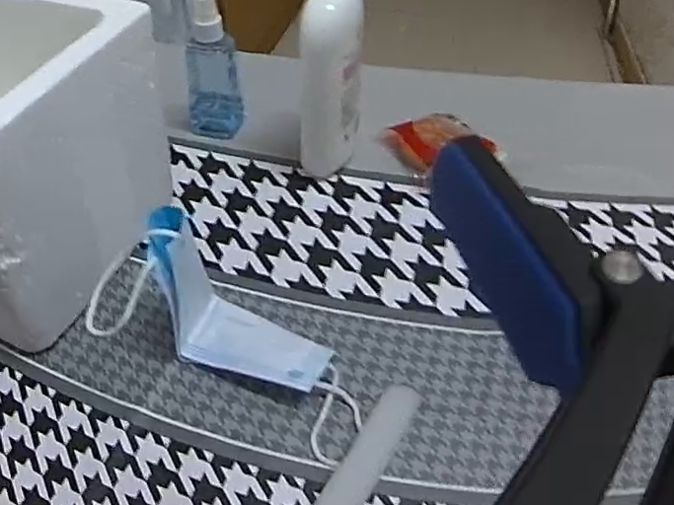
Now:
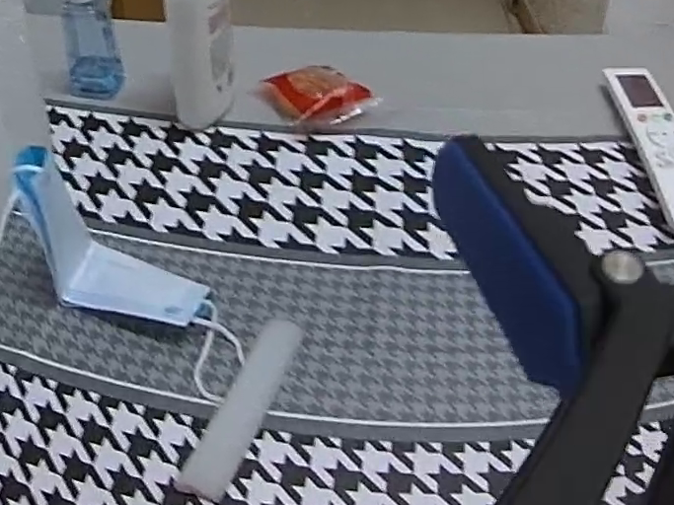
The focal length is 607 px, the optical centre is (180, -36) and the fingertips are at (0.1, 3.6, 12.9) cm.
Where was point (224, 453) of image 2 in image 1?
out of view
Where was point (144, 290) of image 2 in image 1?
[266, 350]
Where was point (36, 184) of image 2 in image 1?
[171, 250]
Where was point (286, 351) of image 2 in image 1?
[403, 417]
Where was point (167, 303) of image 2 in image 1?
[289, 366]
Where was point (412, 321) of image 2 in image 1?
[525, 388]
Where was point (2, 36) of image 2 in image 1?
[134, 85]
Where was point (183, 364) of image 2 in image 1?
[299, 426]
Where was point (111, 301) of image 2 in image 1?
[231, 360]
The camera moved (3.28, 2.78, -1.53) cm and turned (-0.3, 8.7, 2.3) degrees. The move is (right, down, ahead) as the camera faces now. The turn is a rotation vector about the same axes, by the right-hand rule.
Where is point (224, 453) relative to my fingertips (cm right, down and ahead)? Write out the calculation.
Match in image 1: out of view, so can't triangulate
Depth by eye ≈ 20.4 cm
Right of the camera ≈ 2.0 cm
Down from the camera ≈ 21.8 cm
Offset = (right, down, depth) - fingertips = (2.0, 21.8, 20.4) - (0.1, 3.6, 12.9) = (1.9, 18.2, 7.5) cm
Would the fingertips close on that exact spot? no
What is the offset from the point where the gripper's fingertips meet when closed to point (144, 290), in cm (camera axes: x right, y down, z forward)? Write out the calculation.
Match in image 1: (266, 350)
Lens distortion: too large to triangulate
Depth by eye ≈ 29.9 cm
Right of the camera ≈ -2.0 cm
Down from the camera ≈ 18.0 cm
Offset = (right, down, depth) - fingertips = (-2.0, 18.0, 29.9) - (0.1, 3.6, 12.9) = (-2.1, 14.4, 17.0) cm
Would the fingertips close on that exact spot? no
